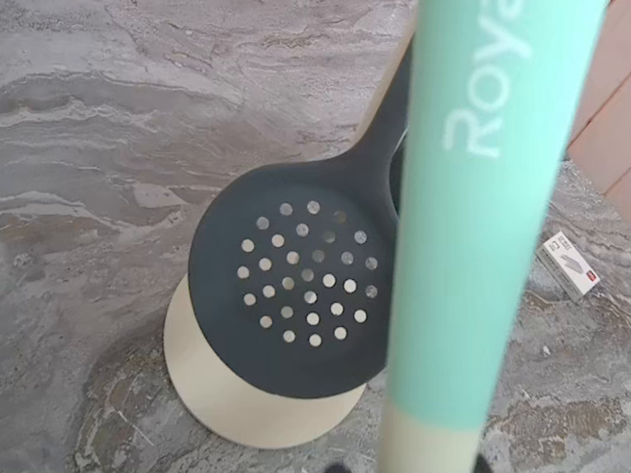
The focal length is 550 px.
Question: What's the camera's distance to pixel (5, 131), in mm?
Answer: 420 millimeters.

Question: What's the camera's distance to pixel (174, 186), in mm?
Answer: 432 millimeters.

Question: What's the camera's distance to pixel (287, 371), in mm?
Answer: 274 millimeters.

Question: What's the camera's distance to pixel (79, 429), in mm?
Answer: 343 millimeters.

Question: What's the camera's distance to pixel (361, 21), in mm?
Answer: 588 millimeters.

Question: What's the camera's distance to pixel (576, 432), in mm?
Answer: 411 millimeters.

